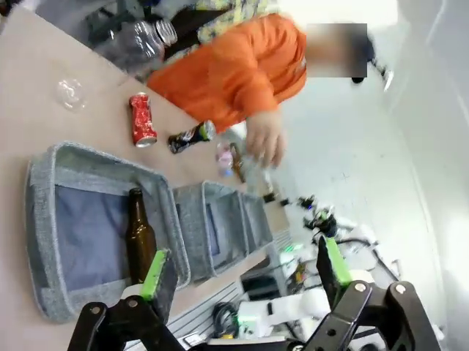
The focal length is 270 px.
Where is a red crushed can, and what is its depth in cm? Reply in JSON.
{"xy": [142, 119], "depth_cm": 57.1}
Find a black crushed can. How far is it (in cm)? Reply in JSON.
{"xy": [190, 137], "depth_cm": 70.6}
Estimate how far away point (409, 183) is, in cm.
287.1
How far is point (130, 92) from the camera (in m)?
0.613
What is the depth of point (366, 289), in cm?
9.4
